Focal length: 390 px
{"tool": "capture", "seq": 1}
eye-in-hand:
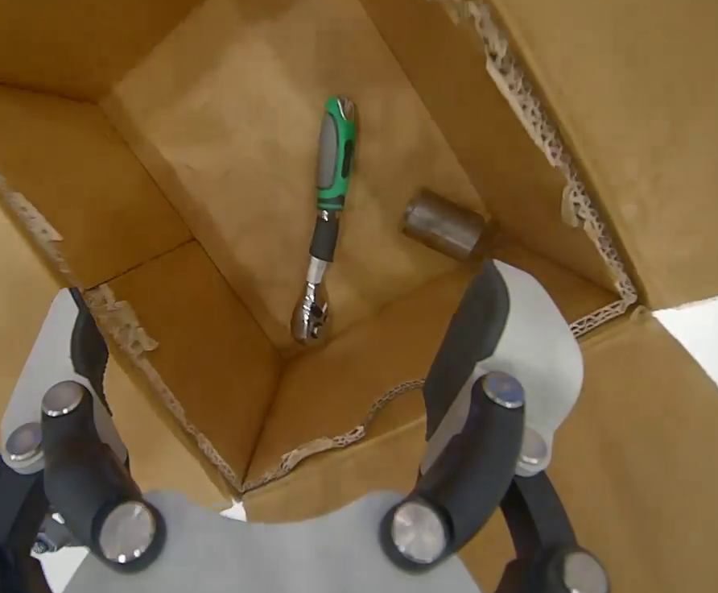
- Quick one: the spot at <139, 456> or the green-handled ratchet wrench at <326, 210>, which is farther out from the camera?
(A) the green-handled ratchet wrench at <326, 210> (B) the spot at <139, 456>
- (A)
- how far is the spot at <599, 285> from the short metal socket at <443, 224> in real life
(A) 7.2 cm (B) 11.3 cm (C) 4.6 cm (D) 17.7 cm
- (B)
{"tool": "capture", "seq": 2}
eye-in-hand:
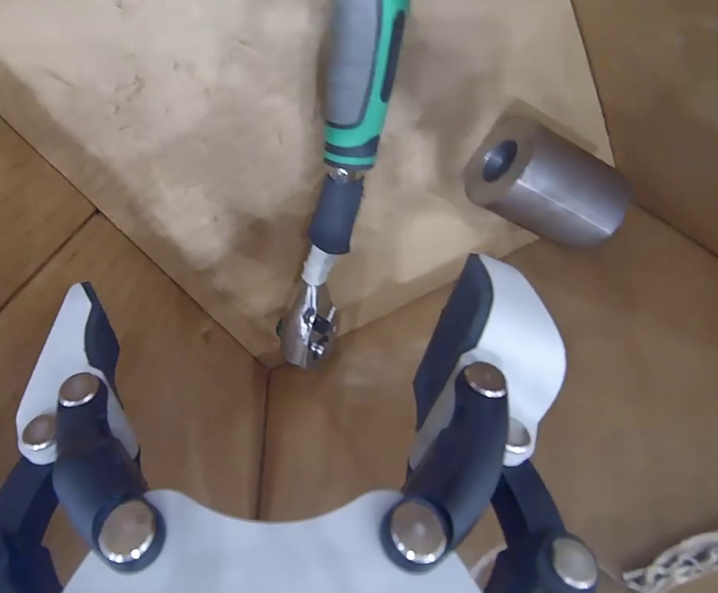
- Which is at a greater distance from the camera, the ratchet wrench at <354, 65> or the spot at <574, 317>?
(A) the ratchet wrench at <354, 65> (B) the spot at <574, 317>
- (B)
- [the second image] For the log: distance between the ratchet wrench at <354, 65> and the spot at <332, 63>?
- 0.9 cm
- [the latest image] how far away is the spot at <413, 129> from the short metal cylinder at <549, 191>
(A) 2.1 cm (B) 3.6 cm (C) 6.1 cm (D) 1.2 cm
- (C)
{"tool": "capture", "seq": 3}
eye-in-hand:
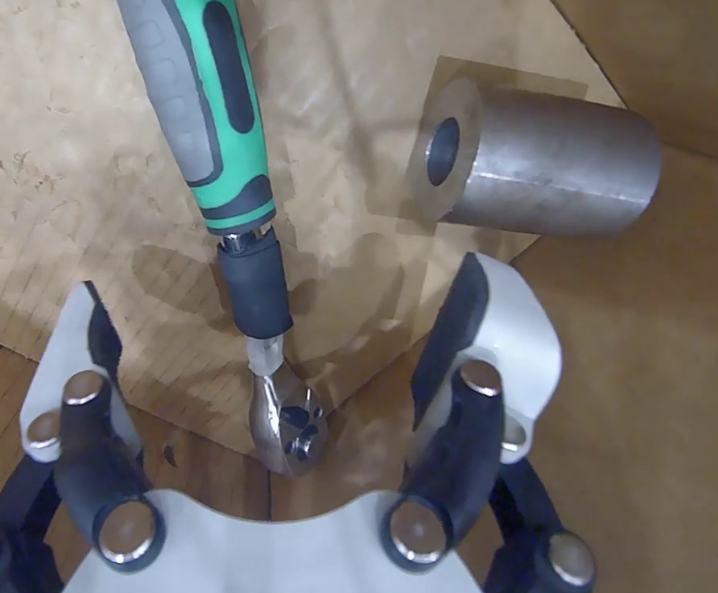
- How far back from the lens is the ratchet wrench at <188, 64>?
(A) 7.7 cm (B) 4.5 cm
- (A)
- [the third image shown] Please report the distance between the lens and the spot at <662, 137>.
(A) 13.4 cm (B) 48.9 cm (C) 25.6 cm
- (A)
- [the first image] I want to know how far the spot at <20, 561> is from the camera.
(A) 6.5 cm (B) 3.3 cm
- (A)
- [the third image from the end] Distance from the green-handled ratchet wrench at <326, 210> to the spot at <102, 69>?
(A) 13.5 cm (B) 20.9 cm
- (B)
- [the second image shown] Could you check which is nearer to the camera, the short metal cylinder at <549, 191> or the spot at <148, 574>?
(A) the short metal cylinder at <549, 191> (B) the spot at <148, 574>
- (B)
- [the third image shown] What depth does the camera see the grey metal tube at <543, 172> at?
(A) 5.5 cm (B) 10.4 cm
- (B)
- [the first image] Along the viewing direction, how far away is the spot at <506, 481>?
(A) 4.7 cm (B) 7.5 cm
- (B)
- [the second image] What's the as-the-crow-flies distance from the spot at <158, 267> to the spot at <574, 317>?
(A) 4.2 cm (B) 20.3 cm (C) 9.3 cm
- (B)
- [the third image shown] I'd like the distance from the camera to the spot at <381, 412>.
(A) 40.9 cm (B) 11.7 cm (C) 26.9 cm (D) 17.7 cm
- (D)
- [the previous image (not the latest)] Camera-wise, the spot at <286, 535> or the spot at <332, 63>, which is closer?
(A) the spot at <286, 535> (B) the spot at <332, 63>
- (A)
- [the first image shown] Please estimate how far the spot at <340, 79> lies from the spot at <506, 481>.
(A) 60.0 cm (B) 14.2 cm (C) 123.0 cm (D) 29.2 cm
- (D)
